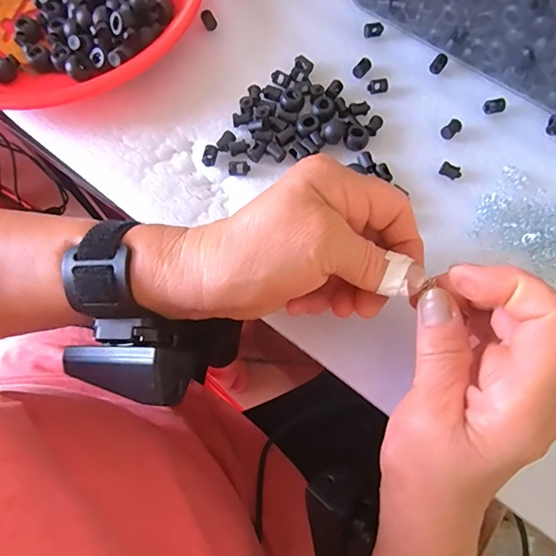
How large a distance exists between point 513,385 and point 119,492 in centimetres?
21.5

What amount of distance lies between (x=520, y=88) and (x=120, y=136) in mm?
300

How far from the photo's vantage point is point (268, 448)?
427 mm

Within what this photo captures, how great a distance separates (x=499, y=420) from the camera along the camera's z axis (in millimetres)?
166

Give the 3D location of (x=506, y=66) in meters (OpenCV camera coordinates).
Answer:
(0.167, -0.154, 0.321)

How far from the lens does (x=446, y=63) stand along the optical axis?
1.110 ft

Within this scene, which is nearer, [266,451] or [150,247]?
[150,247]

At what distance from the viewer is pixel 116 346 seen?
0.228 m

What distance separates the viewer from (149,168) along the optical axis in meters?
0.312

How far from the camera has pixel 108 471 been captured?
0.836 ft

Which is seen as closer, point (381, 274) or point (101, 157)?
point (381, 274)

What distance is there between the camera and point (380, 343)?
0.258m

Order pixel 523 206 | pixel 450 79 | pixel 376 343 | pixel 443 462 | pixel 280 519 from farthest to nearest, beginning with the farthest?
pixel 280 519
pixel 450 79
pixel 523 206
pixel 376 343
pixel 443 462

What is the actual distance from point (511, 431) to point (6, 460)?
0.229m

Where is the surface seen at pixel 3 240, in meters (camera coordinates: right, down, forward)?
(-0.142, -0.019, 0.225)

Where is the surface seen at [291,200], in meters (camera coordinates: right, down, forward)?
(0.006, -0.034, 0.195)

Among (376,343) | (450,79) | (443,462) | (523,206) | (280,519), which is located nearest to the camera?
(443,462)

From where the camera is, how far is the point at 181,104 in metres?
0.343

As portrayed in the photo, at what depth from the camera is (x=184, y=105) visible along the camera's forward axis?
0.343m

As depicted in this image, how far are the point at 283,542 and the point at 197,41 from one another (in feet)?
1.429

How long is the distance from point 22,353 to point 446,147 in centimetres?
42.0

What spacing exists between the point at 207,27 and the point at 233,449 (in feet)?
1.228

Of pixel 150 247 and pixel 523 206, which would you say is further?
pixel 523 206
